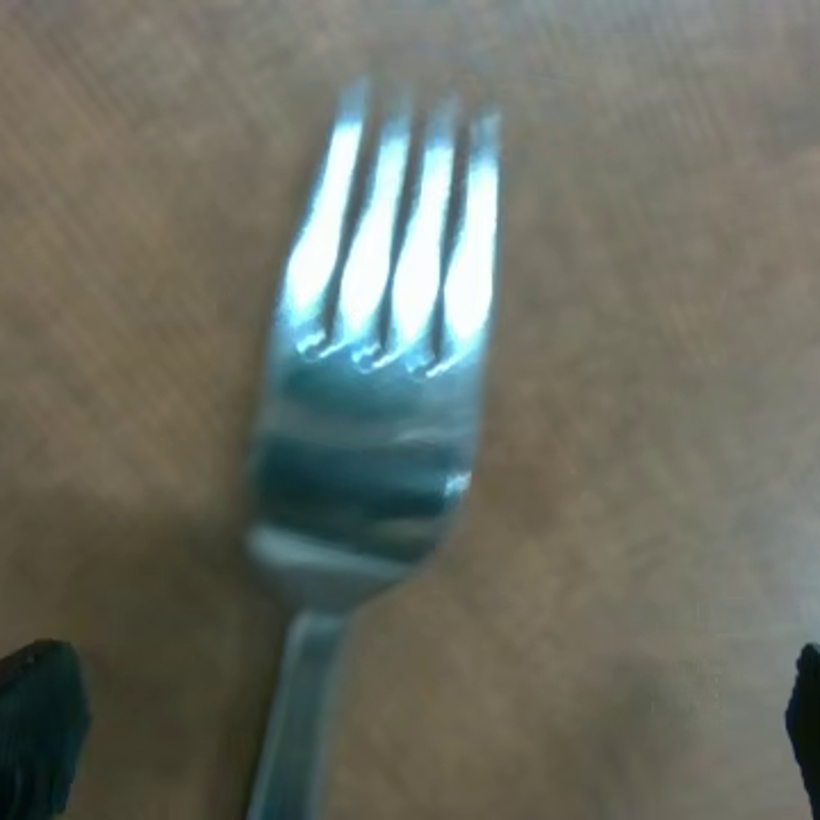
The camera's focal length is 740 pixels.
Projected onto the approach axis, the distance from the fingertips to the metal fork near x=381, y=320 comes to 2 cm.
